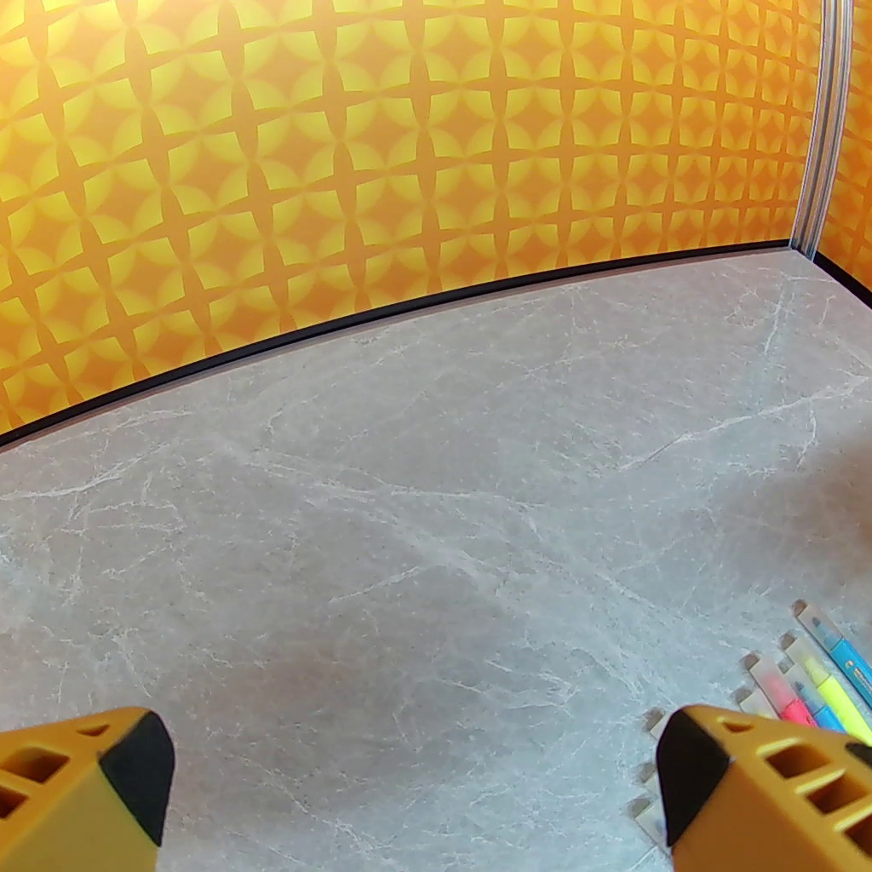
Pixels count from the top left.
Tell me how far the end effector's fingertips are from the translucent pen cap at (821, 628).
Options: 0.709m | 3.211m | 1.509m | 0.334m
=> 0.334m
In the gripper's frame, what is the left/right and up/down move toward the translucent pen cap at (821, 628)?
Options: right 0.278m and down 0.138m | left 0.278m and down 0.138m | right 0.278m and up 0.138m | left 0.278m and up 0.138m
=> right 0.278m and down 0.138m
